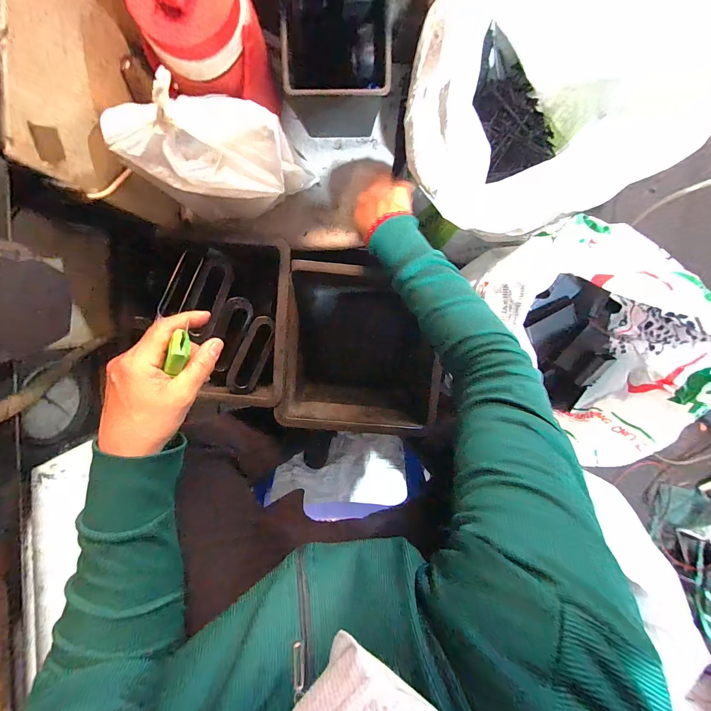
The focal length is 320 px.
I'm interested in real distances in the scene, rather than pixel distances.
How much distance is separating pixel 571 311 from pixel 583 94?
35.7cm

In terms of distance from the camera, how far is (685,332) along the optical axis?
19.25 inches

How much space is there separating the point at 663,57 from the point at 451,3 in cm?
27.3

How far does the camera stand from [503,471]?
0.241 meters

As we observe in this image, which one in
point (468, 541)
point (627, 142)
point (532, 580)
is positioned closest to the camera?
point (532, 580)

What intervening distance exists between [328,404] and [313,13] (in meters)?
0.547

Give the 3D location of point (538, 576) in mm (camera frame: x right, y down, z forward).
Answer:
(96, 116, 168)

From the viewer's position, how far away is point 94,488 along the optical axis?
270mm

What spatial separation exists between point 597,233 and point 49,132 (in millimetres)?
634

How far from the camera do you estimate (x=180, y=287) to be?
1.451 feet

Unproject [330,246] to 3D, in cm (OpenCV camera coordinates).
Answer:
(-4.1, -18.0, 52.9)

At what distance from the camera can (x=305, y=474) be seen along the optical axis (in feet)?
3.477

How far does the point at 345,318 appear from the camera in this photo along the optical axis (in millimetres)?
759

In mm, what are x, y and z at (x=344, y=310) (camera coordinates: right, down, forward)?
(-27, -107, 760)

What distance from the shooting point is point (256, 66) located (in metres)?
0.388

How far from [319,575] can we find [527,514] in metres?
0.165

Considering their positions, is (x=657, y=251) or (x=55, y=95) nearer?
(x=55, y=95)

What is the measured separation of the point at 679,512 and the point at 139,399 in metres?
1.586

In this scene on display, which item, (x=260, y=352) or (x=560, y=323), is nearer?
(x=260, y=352)

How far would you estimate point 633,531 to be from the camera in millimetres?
546

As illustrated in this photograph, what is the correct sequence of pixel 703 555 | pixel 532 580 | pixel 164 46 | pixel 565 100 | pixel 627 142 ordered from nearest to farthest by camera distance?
1. pixel 532 580
2. pixel 164 46
3. pixel 627 142
4. pixel 565 100
5. pixel 703 555

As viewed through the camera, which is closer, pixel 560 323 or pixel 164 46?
pixel 164 46

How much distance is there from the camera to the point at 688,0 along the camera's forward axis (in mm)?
360
